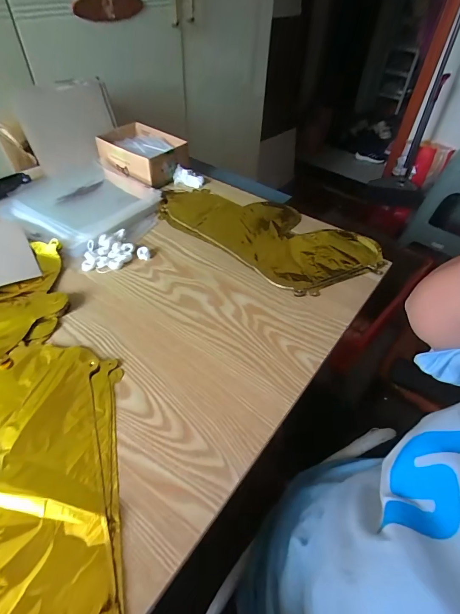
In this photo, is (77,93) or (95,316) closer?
(95,316)

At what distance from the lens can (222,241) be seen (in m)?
0.643

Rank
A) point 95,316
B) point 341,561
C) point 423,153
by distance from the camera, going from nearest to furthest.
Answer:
1. point 341,561
2. point 95,316
3. point 423,153

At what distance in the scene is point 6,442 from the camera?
0.361 meters

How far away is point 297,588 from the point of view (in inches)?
12.63

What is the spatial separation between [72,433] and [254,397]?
21.1 cm

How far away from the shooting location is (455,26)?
1874mm

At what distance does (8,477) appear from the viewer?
1.112 ft

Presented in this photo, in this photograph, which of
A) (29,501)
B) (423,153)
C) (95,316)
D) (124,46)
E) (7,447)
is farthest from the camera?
(423,153)

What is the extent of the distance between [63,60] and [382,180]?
2.132 m

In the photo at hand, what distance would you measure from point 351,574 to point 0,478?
331mm

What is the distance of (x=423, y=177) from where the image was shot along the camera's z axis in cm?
235.9

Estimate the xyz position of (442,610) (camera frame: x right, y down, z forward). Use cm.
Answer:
(10.2, 14.6, 16.3)

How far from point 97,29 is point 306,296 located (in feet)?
3.024

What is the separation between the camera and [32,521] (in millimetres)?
310

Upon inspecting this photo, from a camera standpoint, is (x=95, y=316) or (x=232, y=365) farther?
(x=95, y=316)

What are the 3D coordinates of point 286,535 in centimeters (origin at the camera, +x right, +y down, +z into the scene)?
(6.5, 26.3, 39.1)

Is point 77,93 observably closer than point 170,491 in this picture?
No

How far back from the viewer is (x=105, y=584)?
0.944ft

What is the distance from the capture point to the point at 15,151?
78.8 cm

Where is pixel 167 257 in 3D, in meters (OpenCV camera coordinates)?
(-0.112, -0.088, 0.604)

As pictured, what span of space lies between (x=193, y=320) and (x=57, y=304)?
20.0 cm

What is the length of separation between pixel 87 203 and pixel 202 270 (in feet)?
0.967
